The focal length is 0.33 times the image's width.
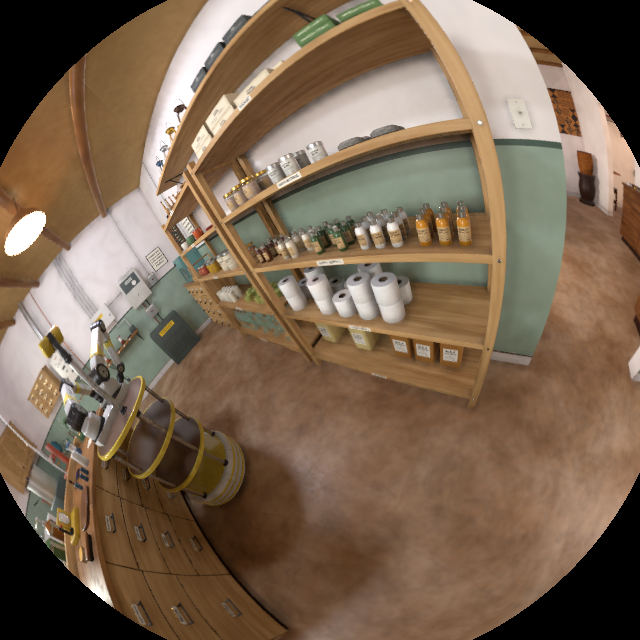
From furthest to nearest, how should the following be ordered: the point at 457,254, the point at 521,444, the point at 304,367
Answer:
the point at 304,367 > the point at 521,444 > the point at 457,254

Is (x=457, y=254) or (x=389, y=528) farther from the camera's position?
(x=389, y=528)

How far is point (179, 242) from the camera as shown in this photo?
2623 millimetres

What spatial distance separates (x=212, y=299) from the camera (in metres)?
2.188

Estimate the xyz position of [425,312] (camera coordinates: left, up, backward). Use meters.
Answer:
(-0.461, 0.033, -0.856)

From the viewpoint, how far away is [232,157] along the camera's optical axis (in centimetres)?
90.7

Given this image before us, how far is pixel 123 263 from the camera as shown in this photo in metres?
2.246

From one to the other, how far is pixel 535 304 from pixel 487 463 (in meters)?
0.806

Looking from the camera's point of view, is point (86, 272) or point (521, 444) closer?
point (521, 444)

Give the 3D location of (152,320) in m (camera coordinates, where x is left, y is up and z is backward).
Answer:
(2.737, -0.008, -2.746)

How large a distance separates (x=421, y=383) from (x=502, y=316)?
0.578m

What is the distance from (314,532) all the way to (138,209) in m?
4.383

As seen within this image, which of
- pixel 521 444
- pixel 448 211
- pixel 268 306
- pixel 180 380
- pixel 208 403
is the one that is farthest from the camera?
pixel 180 380

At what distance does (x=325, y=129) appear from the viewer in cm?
67.6

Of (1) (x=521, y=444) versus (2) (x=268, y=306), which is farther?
(2) (x=268, y=306)

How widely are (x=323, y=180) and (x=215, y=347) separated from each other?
2572 millimetres

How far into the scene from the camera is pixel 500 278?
424mm

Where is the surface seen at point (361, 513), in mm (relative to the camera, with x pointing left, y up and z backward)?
(-210, -980, -754)

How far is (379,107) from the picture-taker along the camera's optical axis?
1.632 feet

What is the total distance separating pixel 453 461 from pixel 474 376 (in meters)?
0.462

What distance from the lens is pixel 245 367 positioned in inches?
81.99

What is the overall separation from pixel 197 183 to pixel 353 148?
88.5cm

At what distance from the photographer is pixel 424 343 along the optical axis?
1015 mm
